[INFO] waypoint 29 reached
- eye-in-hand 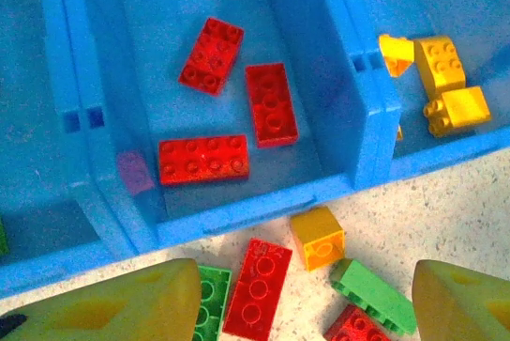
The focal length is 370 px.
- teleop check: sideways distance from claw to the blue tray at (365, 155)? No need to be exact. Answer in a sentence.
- The off-center distance of the blue tray at (365, 155) from the gripper centerline is 37 mm to the right.
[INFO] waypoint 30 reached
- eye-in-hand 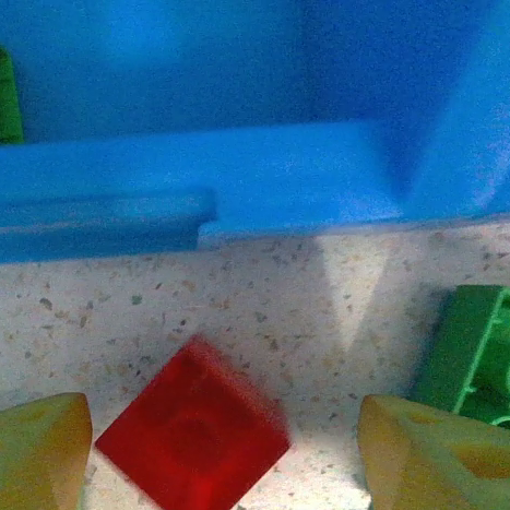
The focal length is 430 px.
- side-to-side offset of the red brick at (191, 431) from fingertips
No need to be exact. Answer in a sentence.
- Laterally, the red brick at (191, 431) lies away from the gripper tips by 6 mm to the left.
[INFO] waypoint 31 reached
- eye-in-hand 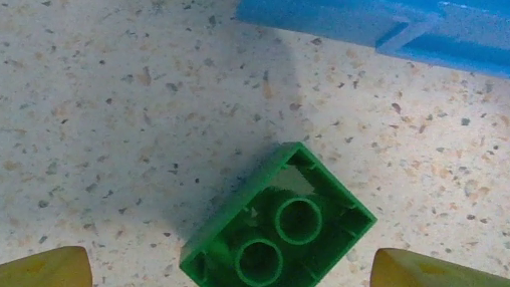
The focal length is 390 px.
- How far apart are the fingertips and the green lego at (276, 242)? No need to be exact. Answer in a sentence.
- Right now, the green lego at (276, 242) is 29 mm from the gripper tips.
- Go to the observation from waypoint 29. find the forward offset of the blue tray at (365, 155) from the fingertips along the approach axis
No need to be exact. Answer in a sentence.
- The forward distance from the fingertips along the gripper's axis to the blue tray at (365, 155) is 131 mm.
